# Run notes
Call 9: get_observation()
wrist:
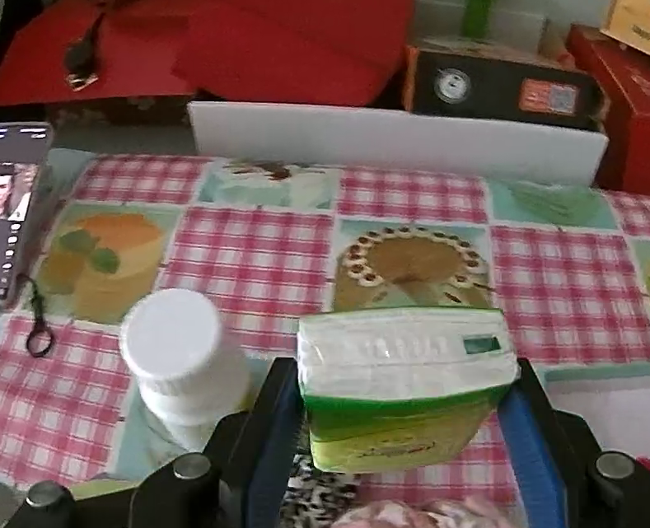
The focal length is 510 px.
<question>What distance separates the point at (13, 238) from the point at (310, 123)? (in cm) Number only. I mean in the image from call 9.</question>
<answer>28.7</answer>
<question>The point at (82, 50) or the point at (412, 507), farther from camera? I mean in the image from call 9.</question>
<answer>point at (82, 50)</answer>
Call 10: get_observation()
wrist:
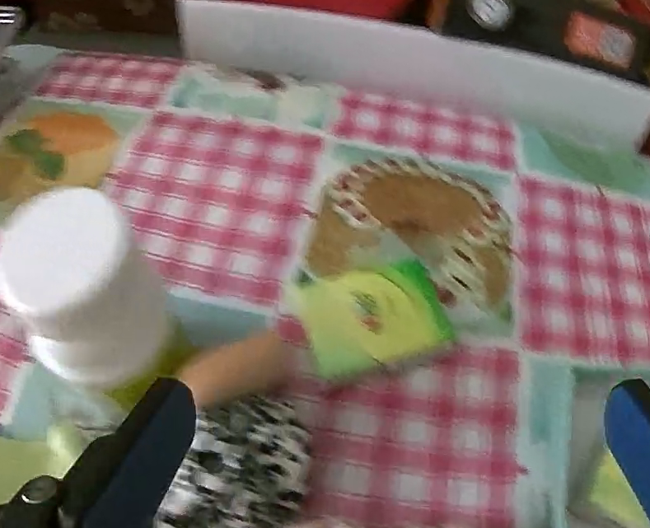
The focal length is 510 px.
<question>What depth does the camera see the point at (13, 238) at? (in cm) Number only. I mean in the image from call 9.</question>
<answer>36.4</answer>
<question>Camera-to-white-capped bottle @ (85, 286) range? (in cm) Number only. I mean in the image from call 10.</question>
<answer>13.8</answer>
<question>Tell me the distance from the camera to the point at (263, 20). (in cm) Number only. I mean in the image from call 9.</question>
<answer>41.0</answer>
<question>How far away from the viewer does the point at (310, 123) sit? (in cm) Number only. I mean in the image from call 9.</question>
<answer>46.0</answer>
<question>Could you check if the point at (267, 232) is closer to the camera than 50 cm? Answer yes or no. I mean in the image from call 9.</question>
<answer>yes</answer>
